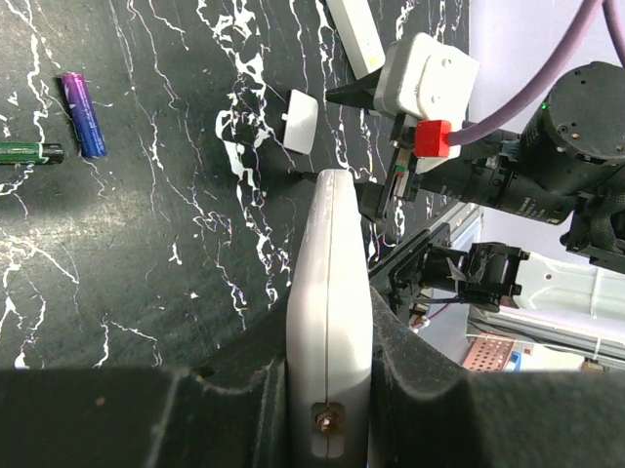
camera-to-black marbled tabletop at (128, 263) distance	264 millimetres
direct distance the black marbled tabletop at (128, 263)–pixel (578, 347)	838 millimetres
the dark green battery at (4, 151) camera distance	200 millimetres
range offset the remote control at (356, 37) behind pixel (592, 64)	173 millimetres
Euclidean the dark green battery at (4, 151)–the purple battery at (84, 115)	41 millimetres
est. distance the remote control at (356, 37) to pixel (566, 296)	374 millimetres
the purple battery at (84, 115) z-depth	224 millimetres
